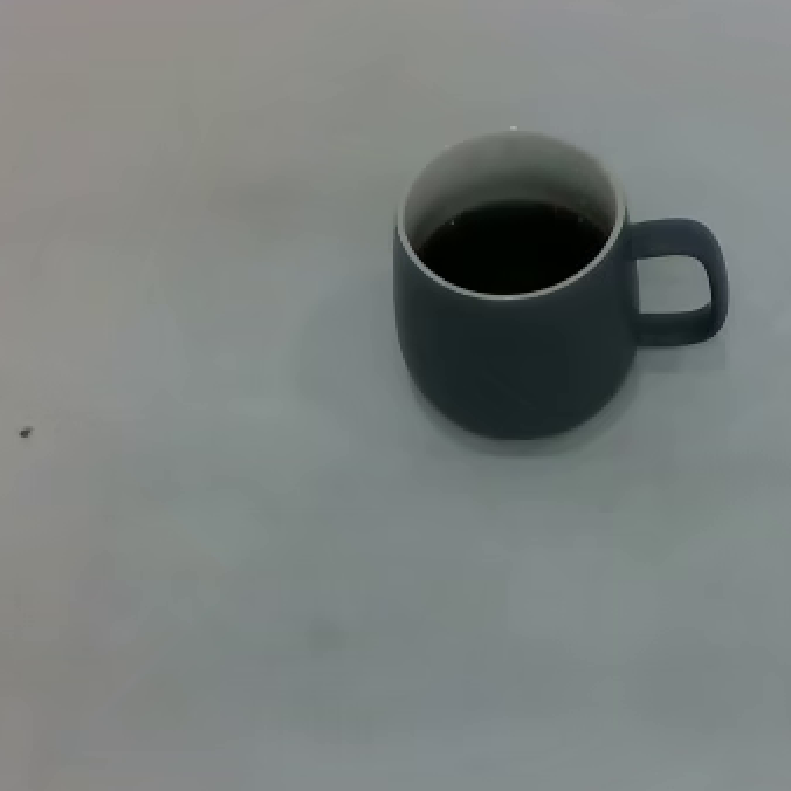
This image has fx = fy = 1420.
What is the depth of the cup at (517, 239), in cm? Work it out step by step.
Actual span ≈ 11.4 cm
Endpoints: (454, 145), (617, 389)
Span in the image = √((617 - 454)² + (389 - 145)²) = 293 px
Distance = focal length × actual span / span in the image = 1420 × 11.4 / 293 = 55.2 cm
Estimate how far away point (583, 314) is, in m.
0.518
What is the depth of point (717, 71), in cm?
68.5
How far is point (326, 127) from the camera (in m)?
0.668
